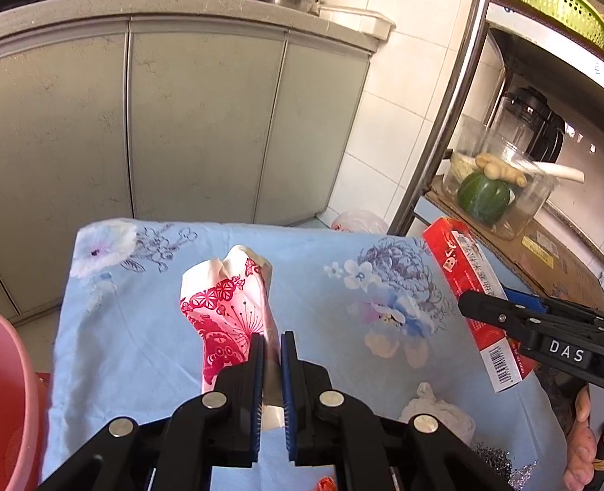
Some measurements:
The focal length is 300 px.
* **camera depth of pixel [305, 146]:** 95.6 centimeters.
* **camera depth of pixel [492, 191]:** 43.2 centimeters.
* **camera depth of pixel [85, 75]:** 39.3 centimeters.
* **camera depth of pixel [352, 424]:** 6.6 centimeters.
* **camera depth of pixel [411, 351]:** 28.0 centimeters.
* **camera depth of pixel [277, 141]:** 85.8 centimeters.
